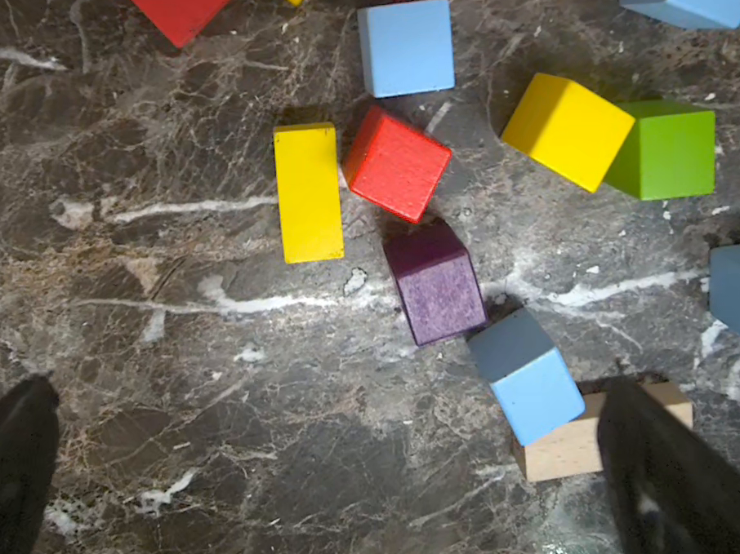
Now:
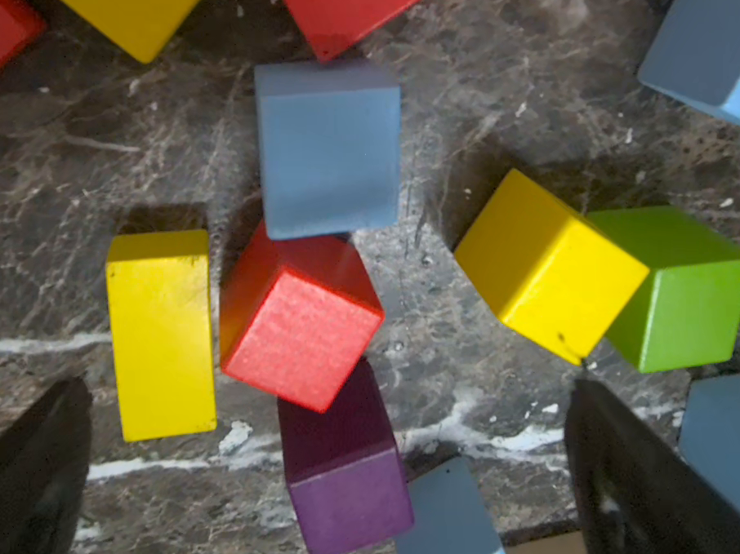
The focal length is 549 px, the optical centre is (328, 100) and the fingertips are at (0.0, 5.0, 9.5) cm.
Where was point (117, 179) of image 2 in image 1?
[275, 89]
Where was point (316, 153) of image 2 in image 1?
[400, 49]
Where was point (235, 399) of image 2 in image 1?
[355, 248]
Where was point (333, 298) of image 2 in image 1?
[417, 137]
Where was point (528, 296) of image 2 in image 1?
[548, 135]
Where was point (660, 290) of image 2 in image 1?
[646, 135]
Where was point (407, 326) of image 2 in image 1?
[472, 196]
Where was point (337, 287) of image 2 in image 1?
[419, 131]
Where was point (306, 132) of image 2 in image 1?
[393, 34]
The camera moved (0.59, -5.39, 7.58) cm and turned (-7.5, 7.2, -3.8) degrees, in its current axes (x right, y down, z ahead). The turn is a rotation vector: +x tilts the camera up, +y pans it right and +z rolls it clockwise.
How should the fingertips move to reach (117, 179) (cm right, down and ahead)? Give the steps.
Match in image 1: (275, 89)
Lens distortion: small
Without the rotation = (275, 89) rotated by (7.5, -7.2, 3.8) degrees = (206, 10)
Shift in y = 10 - 179 = -169 px
Pixels from centre = 10 - 100 = -90 px
Depth = (focal length · move down - pixels from centre · move ahead) / shift = (549 · (-5.39) - (-90) · 7.58) / (-169) = (-2959.11 - (-682.2)) / (-169) = -2276.91 / (-169) = 13.5 cm
Right of the camera = (x - centre x) · depth / focal length = (117 - 328) · 13.5 / 549 = -5.2 cm
Down from the camera = (y - centre y) · depth / focal length = (179 - 100) · 13.5 / 549 = 1.9 cm
From the fingertips = (right, down, depth) - fingertips = (-5.2, 1.9, 13.5) - (0.0, 5.0, 9.5) = (-5.2, -3.1, 4.0) cm
Between the fingers? no
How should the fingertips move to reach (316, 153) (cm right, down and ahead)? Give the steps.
Match in image 1: (400, 49)
Lens distortion: small
Without the rotation = (400, 49) rotated by (7.5, -7.2, 3.8) degrees = (337, -21)
Shift in y = -21 - 153 = -174 px
Pixels from centre = -21 - 100 = -121 px
Depth = (focal length · move down - pixels from centre · move ahead) / shift = (549 · (-5.39) - (-121) · 7.58) / (-174) = (-2959.11 - (-917.18)) / (-174) = -2041.93 / (-174) = 11.7 cm
Right of the camera = (x - centre x) · depth / focal length = (316 - 328) · 11.7 / 549 = -0.3 cm
Down from the camera = (y - centre y) · depth / focal length = (153 - 100) · 11.7 / 549 = 1.1 cm
From the fingertips = (right, down, depth) - fingertips = (-0.3, 1.1, 11.7) - (0.0, 5.0, 9.5) = (-0.3, -3.9, 2.2) cm
Between the fingers? no
